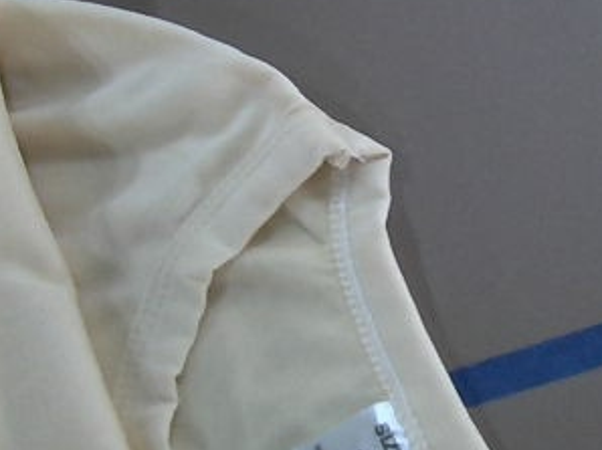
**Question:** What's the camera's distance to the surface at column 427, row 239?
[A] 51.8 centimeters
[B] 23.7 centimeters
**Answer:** B

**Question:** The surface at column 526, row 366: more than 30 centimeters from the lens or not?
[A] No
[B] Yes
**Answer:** A

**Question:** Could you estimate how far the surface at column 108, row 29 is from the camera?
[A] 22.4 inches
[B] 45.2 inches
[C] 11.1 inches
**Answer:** C

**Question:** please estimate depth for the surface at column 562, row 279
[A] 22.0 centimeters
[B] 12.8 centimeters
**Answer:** A

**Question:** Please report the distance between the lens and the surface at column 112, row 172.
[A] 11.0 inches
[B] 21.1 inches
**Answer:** A

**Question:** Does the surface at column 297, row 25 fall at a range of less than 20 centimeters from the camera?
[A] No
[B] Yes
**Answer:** A

